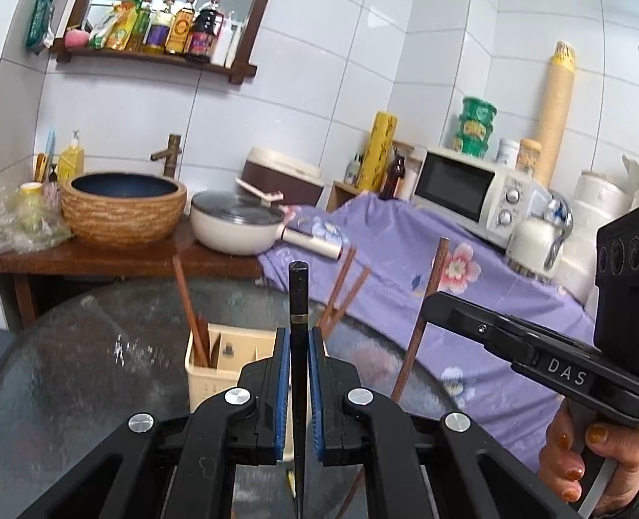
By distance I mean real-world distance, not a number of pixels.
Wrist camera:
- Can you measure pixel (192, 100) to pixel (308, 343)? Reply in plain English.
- A straight line from pixel (192, 100) to pixel (308, 343) would be 114.4 cm long.
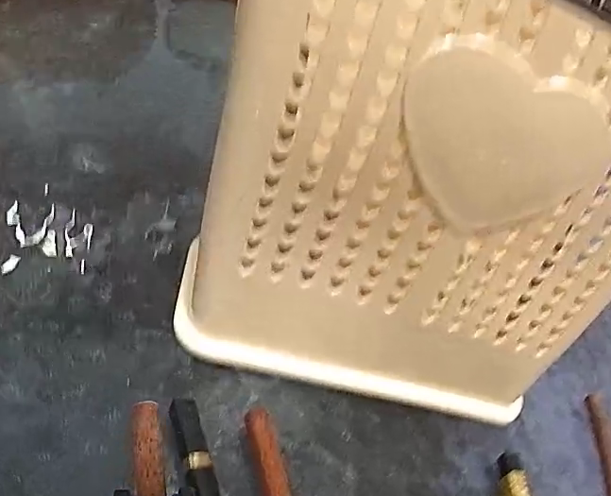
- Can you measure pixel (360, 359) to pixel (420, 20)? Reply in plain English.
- A straight line from pixel (360, 359) to pixel (420, 20) would be 11.0 cm long.
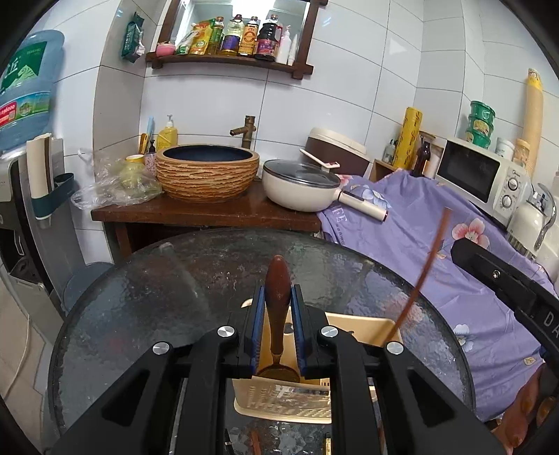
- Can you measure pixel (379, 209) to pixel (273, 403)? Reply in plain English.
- A straight line from pixel (379, 209) to pixel (273, 403) would be 65.6 cm long.
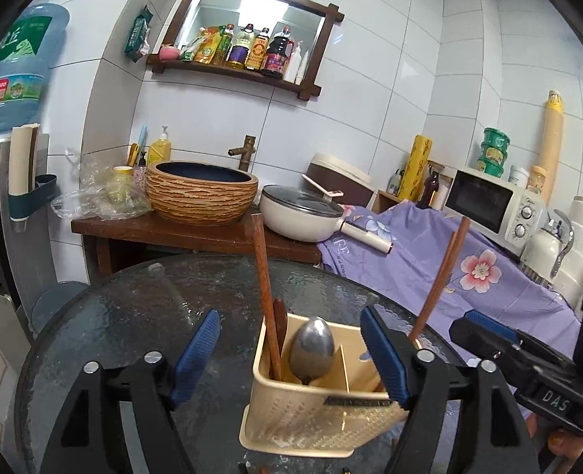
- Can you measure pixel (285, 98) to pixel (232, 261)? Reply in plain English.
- A straight line from pixel (285, 98) to pixel (232, 261) would be 78.9 cm long.
